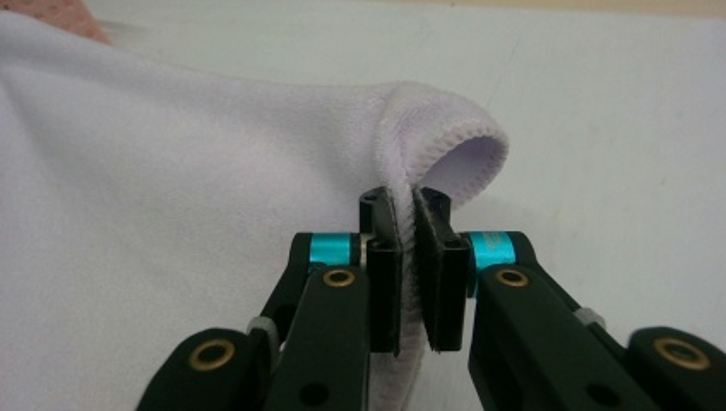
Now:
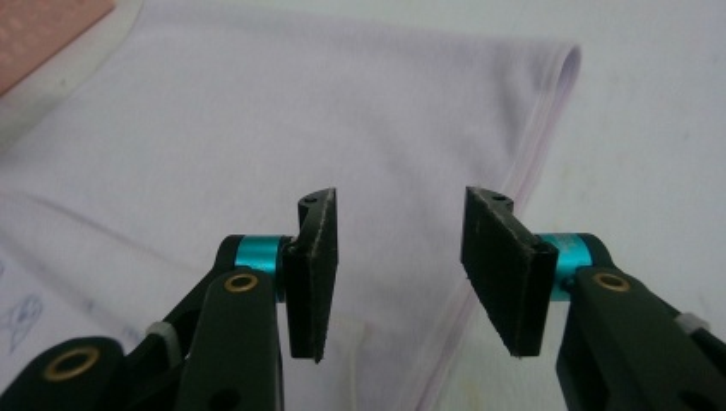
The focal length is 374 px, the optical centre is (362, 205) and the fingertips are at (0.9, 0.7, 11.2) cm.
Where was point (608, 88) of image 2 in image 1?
[588, 138]
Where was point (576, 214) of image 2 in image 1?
[568, 252]
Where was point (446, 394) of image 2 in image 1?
out of view
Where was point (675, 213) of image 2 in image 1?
[661, 251]
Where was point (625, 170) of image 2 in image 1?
[611, 211]
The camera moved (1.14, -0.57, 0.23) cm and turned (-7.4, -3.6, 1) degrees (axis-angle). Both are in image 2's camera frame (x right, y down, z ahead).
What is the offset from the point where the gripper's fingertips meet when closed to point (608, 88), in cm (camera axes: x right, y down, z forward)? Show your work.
In image 1: (588, 138)
Lens distortion: small
Without the rotation = (588, 138) rotated by (7.4, 3.6, -1) degrees = (628, 78)
Parallax in x = 628 - 608 = 20 px
Pixels from centre = 628 - 362 = 266 px
Depth = (focal length * move right - pixels from centre * move ahead) / parallax = (374 * 1.14 - 266 * 0.23) / 20 = (426.36 - 61.18) / 20 = 365.18 / 20 = 18.3 cm
Right of the camera ~ 12.2 cm
Down from the camera ~ -5.8 cm
From the fingertips = (right, down, depth) - fingertips = (12.2, -5.8, 18.3) - (0.9, 0.7, 11.2) = (11.3, -6.5, 7.1) cm
Would closing now pinch that exact spot? no
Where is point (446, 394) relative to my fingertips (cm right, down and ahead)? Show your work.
In image 1: out of view, so can't triangulate
Estimated depth ~ 13.3 cm
Right of the camera = (x - centre x) * depth / focal length = (446 - 362) * 13.3 / 374 = 3.0 cm
Down from the camera = (y - centre y) * depth / focal length = (394 - 205) * 13.3 / 374 = 6.7 cm
From the fingertips = (right, down, depth) - fingertips = (3.0, 6.7, 13.3) - (0.9, 0.7, 11.2) = (2.1, 6.0, 2.1) cm
Would closing now pinch that exact spot? no
